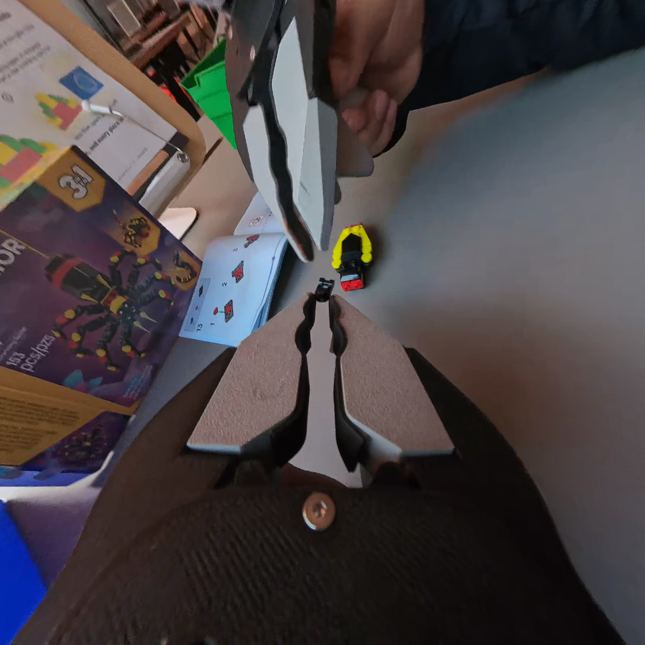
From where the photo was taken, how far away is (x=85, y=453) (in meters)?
0.20

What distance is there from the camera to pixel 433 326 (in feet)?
0.56

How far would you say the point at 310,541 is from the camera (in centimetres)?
4.6

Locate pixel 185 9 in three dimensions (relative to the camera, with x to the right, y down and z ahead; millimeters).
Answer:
(-1872, -4268, 3691)

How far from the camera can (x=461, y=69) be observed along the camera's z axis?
0.22 m

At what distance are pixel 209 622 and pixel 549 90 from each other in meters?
0.38

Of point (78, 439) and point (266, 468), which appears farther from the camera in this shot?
point (78, 439)

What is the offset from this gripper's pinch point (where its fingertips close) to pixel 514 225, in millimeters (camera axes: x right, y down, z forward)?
(132, -52, 34)

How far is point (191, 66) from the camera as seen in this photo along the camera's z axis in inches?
154.28

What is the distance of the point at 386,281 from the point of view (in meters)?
0.20

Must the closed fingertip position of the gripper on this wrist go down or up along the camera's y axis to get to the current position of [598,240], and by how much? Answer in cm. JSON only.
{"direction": "up", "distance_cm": 3.4}

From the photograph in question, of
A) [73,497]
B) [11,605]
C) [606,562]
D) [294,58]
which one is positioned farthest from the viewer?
[73,497]

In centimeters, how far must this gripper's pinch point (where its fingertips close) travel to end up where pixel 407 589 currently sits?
12.5

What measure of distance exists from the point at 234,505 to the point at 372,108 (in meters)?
0.22

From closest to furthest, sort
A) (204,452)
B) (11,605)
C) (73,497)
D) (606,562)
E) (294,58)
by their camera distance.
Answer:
1. (204,452)
2. (606,562)
3. (294,58)
4. (11,605)
5. (73,497)

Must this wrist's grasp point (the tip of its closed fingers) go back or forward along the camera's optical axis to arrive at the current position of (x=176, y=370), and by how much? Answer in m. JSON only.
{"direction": "forward", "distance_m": 0.089}

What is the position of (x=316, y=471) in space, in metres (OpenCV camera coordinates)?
(-0.004, 0.086, 0.156)

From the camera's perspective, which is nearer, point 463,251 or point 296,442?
point 296,442

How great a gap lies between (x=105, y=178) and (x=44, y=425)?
0.18 metres

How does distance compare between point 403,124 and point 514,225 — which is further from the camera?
point 403,124

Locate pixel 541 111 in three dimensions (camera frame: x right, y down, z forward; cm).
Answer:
(18.5, -17.9, 22.9)

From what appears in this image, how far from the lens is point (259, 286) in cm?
23.2

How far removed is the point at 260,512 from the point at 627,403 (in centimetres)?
16.4

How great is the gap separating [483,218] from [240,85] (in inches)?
7.18

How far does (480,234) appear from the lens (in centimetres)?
19.2

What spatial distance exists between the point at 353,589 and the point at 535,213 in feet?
0.76

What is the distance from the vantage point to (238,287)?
0.24m
